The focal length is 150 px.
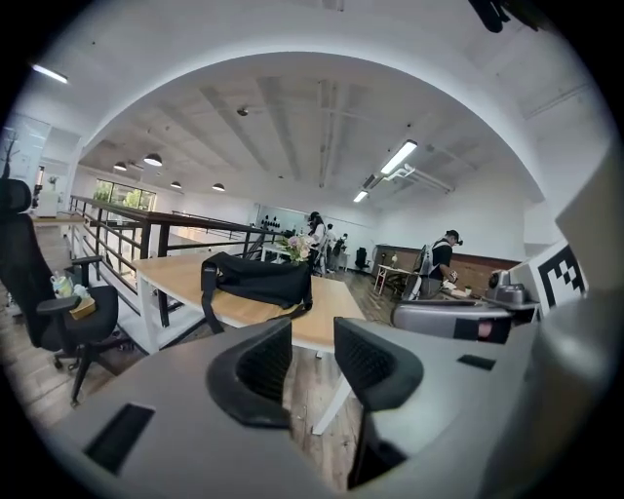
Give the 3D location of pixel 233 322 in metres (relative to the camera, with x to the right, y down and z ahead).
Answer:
(-0.266, 0.252, 0.428)

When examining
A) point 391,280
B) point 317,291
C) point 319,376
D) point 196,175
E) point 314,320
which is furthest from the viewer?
point 196,175

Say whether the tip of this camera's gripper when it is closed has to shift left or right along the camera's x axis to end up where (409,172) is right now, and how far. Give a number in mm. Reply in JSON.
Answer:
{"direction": "right", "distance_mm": 1863}

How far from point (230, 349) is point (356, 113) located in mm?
3101

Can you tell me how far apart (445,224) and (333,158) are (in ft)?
10.572

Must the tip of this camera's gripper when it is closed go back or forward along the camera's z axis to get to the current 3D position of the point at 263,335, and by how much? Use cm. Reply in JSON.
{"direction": "back", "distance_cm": 3.1}

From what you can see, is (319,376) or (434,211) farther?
(434,211)

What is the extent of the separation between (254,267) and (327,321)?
1.200ft

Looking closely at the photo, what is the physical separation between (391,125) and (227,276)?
3261 millimetres

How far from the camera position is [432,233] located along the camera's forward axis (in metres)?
2.872

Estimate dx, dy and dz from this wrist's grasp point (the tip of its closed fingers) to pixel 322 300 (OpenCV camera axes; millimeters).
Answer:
(41, 218, 613)

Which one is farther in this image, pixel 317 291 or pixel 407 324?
pixel 317 291

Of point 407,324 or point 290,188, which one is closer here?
point 407,324

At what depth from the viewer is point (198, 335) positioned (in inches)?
39.29

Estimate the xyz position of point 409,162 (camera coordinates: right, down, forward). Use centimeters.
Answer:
(214.1, -188.2, 261.8)

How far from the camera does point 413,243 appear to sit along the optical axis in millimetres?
3489

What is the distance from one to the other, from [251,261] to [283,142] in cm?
413.8

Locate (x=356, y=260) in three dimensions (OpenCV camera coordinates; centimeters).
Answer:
(161.1, 48.7, 527.3)

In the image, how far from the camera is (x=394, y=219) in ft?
15.098

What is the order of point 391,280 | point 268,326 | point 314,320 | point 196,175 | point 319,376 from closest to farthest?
point 268,326, point 314,320, point 319,376, point 391,280, point 196,175

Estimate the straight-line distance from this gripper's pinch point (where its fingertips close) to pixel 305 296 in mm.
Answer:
515

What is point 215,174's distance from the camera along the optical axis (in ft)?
16.732

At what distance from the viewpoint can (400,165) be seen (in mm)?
2572

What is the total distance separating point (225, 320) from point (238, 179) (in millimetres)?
6243

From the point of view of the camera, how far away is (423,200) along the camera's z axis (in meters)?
3.276

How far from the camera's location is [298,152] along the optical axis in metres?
3.968

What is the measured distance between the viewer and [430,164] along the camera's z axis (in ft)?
7.880
